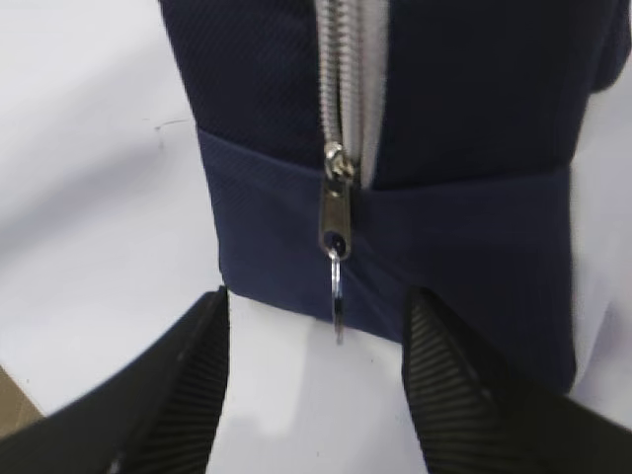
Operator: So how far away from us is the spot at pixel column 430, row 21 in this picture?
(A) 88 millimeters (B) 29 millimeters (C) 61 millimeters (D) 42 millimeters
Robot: A
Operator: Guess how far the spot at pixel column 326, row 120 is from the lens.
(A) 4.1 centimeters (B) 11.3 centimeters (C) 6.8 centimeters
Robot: B
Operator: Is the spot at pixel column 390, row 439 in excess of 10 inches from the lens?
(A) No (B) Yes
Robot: A
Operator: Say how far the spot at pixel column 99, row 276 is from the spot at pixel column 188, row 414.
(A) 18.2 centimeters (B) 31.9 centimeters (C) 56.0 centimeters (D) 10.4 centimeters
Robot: A
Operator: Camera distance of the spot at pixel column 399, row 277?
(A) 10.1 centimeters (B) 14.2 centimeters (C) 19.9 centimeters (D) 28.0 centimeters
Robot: B
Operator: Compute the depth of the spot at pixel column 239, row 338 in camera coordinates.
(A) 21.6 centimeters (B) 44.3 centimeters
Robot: A
